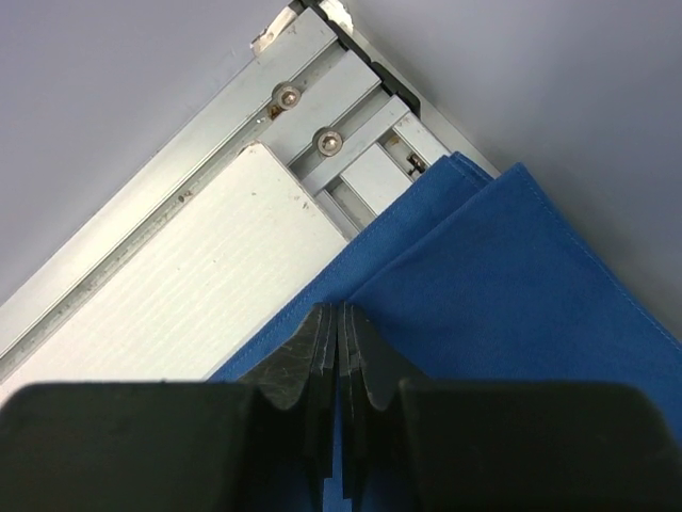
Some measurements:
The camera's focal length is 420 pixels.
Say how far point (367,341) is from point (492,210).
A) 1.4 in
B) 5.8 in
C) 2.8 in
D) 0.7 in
C
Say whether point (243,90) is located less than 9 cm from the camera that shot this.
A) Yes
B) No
B
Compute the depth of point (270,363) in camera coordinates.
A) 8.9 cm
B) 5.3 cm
A
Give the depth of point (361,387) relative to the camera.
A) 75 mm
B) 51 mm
A
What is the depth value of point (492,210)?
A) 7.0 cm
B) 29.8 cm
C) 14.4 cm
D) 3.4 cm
C
